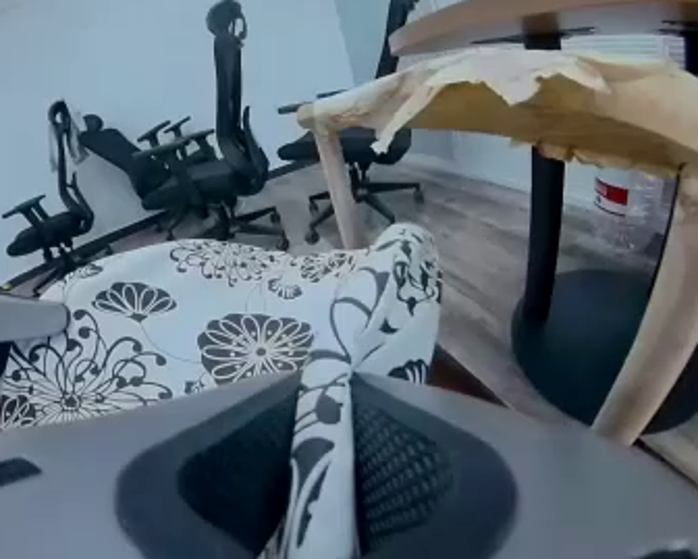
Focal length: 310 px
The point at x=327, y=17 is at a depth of 188 centimetres.
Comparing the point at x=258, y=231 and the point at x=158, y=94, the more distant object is the point at x=158, y=94.
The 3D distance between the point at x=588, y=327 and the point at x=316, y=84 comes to 235 centimetres.
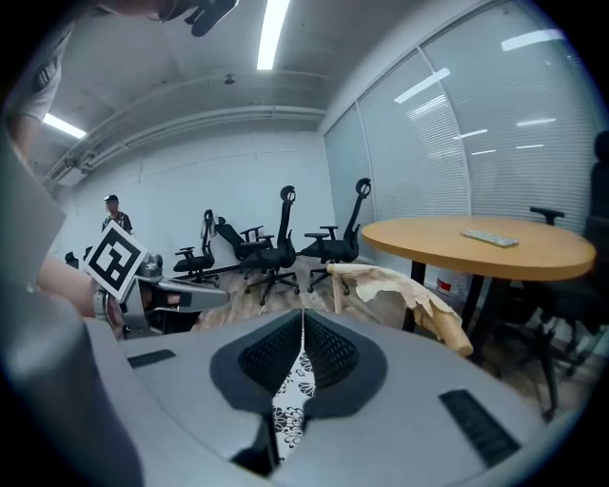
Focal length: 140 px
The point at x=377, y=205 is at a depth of 166 centimetres.
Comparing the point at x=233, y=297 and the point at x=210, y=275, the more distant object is the point at x=210, y=275.
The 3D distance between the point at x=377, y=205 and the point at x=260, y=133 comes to 230 centimetres.
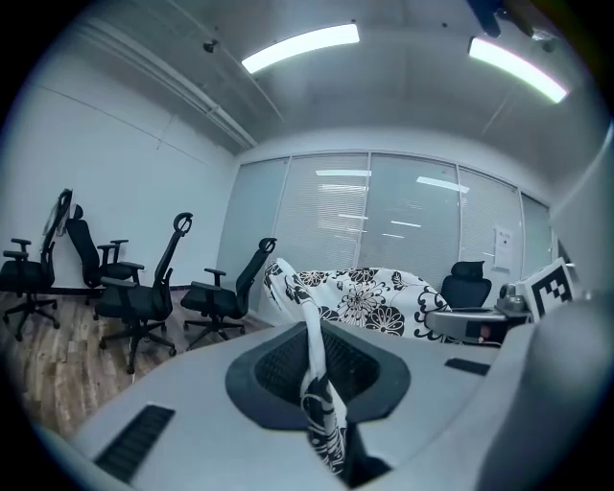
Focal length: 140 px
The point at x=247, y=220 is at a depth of 201 centimetres.
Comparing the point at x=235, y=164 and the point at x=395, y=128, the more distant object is the point at x=235, y=164.
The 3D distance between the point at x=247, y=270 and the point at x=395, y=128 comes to 237 centimetres.
